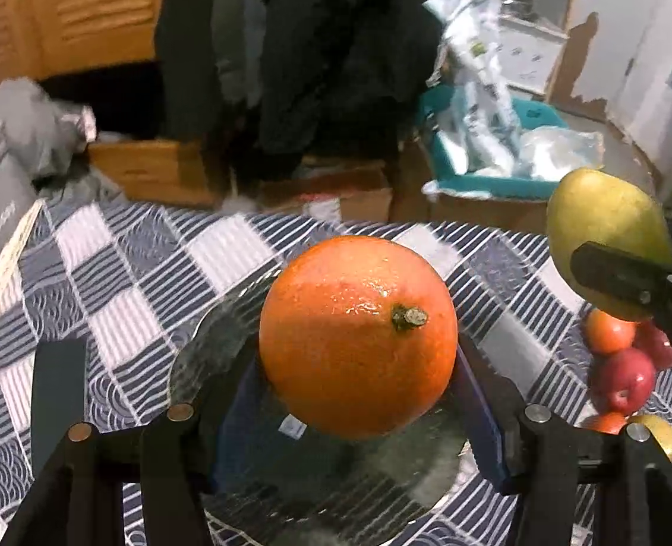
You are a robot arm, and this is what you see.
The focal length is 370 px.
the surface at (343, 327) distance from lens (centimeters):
9
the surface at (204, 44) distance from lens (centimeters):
47
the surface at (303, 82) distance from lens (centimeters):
50
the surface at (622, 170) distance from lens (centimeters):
125
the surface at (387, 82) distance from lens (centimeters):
57
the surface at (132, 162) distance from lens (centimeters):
76
